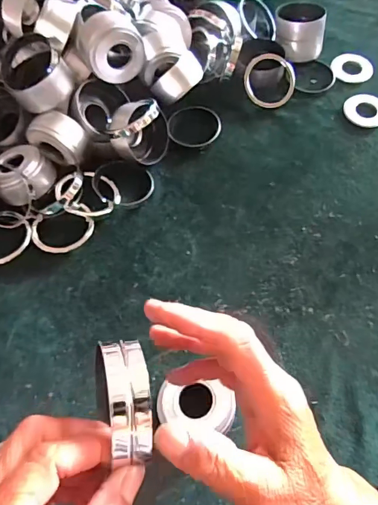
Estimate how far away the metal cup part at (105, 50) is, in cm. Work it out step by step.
Endpoints: (110, 10), (110, 83)
Real size ~ 8.4 cm
Size in pixels = 83 - 10 = 73 px
Focal length ~ 420 px
Distance from the camera = focal length * real size / size in pixels = 420 * 8.4 / 73 = 48.3 cm
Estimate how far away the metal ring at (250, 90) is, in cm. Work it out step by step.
Endpoints: (269, 53), (269, 109)
Real size ~ 7.3 cm
Size in pixels = 109 - 53 = 56 px
Distance from the camera = focal length * real size / size in pixels = 420 * 7.3 / 56 = 54.8 cm
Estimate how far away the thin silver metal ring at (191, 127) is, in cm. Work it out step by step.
Endpoints: (166, 127), (222, 127)
Real size ~ 7.1 cm
Size in pixels = 222 - 166 = 56 px
Distance from the camera = focal length * real size / size in pixels = 420 * 7.1 / 56 = 53.2 cm
